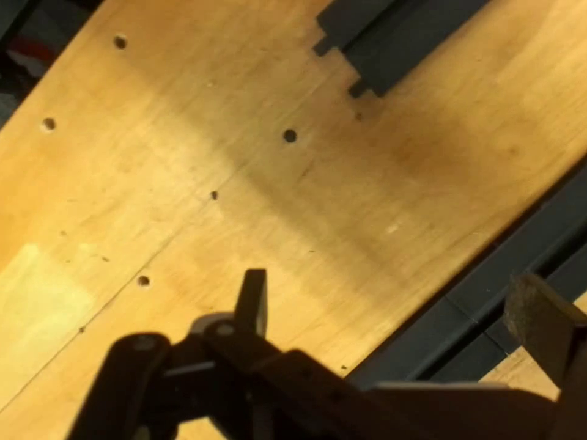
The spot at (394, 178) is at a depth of 12.2 in.
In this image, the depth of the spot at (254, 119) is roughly 12.3 in.
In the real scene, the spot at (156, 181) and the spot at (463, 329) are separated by 9.7 in, point to point.
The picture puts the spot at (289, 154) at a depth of 12.4 in.
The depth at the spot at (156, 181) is 13.0 in.
